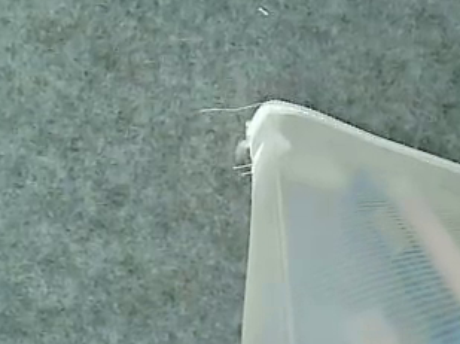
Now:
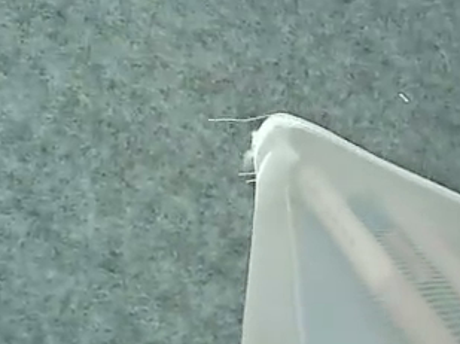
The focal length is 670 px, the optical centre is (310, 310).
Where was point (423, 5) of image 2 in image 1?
out of view
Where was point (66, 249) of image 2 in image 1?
out of view
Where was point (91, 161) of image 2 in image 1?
out of view
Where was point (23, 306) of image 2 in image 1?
out of view
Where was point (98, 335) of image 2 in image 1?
out of view
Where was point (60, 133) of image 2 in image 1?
out of view
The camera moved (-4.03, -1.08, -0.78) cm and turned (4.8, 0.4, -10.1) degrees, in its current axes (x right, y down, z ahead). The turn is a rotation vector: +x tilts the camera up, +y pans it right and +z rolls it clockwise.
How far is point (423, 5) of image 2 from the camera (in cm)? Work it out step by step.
In image 1: out of view, so can't triangulate
Depth by eye ≈ 30.7 cm
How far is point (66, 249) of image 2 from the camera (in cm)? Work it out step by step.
In image 1: out of view, so can't triangulate
Depth by eye ≈ 25.7 cm
